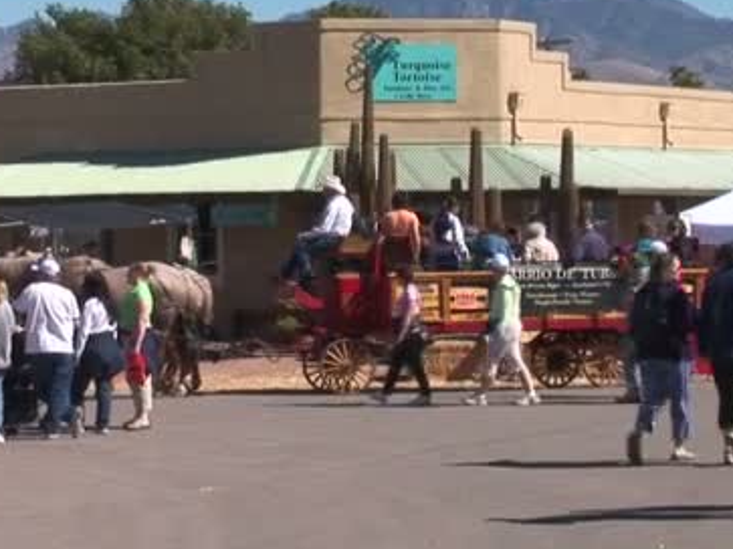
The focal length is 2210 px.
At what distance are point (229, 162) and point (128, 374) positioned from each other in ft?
61.4

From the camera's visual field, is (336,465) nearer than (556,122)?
Yes

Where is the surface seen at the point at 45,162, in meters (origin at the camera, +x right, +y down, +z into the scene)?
(-6.17, -2.15, 42.55)

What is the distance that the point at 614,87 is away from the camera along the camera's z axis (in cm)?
4357

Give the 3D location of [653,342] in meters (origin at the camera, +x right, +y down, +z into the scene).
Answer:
(2.30, 0.54, 17.72)

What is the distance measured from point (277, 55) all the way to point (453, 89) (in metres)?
3.31

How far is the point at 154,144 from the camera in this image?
1664 inches

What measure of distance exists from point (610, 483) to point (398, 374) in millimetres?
9781

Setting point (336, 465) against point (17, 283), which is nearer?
point (336, 465)

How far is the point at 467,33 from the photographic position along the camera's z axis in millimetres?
40748

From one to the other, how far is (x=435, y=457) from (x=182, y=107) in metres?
24.1

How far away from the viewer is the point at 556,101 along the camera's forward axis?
42178mm

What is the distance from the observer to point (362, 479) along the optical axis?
55.6 ft

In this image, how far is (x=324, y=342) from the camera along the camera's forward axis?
87.8ft

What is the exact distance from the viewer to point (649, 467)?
17509 mm

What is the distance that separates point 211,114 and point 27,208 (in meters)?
5.70

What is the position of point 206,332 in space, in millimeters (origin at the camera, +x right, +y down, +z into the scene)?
(-2102, 758, 29192)

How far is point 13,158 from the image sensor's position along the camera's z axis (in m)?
43.6

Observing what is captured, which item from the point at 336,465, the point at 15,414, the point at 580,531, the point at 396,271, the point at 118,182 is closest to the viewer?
the point at 580,531

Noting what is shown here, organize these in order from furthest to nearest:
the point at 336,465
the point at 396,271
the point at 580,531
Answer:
the point at 396,271 > the point at 336,465 > the point at 580,531

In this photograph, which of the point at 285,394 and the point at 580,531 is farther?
the point at 285,394

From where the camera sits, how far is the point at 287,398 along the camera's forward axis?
2645 centimetres

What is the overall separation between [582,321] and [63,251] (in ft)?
45.3
